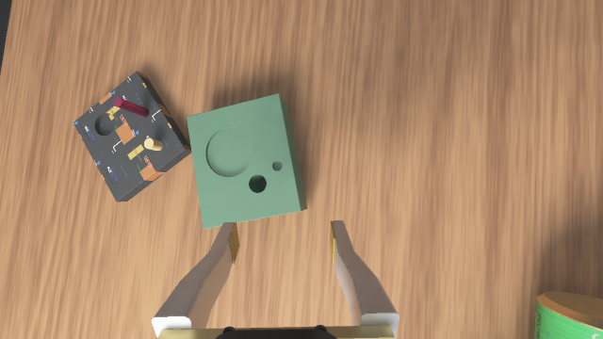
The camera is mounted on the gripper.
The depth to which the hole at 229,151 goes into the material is 3 mm.
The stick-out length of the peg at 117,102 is 34 mm.
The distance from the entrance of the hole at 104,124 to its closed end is 5 mm.
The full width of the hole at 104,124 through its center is 24 mm.
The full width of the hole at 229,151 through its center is 43 mm.
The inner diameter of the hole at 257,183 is 15 mm.
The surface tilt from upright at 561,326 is 18°.
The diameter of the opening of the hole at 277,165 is 8 mm.
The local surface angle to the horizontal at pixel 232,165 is 0°.
